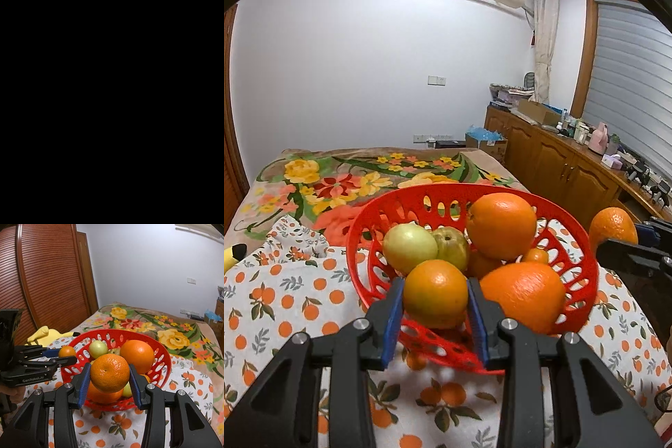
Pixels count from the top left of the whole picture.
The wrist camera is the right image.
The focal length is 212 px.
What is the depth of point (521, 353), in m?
0.061
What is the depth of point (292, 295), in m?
0.216
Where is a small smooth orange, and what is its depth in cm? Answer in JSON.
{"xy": [435, 298], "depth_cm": 9.8}
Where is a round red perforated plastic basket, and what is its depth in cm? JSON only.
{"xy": [582, 262], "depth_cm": 19.1}
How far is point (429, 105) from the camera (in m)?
1.785
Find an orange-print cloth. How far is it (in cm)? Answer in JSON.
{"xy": [277, 303], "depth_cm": 20.1}
